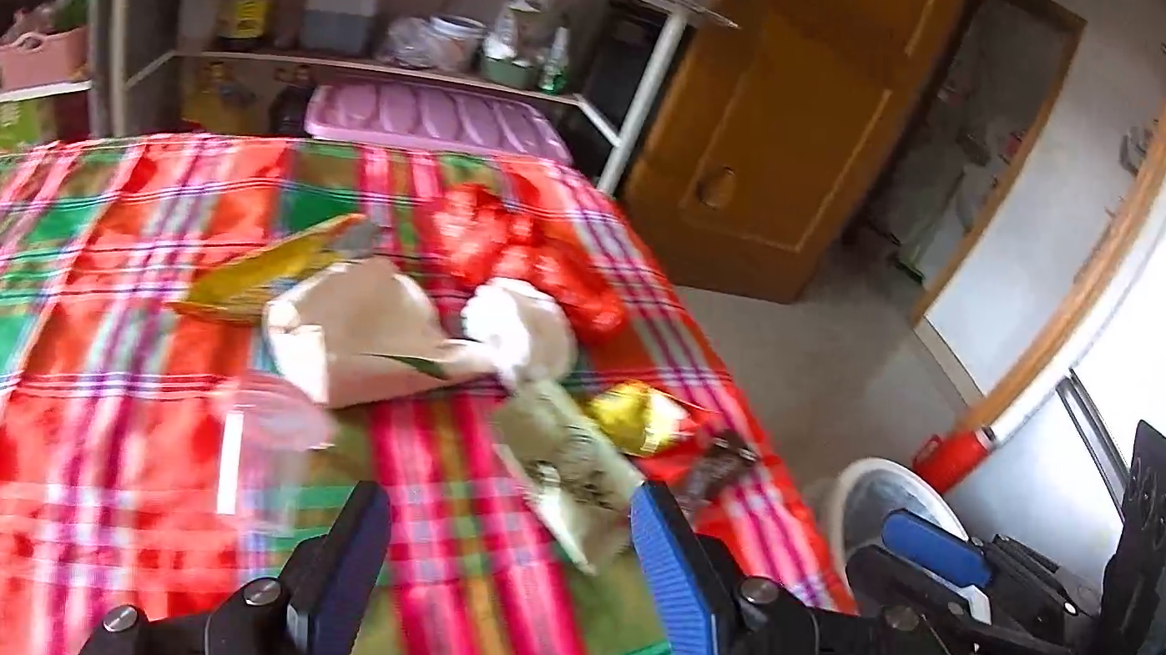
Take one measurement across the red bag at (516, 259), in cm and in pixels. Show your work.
Physical size ~ 12.5 cm
Edges: (430, 211), (625, 321)
Size in the image = sqrt((625 - 430)**2 + (321 - 211)**2) = 224 px
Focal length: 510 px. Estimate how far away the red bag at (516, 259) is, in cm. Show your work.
Distance from the camera = focal length * physical size / size in the image = 510 * 12.5 / 224 = 28.5 cm
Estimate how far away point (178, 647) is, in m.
0.061
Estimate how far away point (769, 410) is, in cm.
118.3
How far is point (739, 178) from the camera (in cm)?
119.5
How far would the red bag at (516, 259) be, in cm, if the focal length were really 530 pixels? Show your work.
Distance from the camera = focal length * physical size / size in the image = 530 * 12.5 / 224 = 29.6 cm
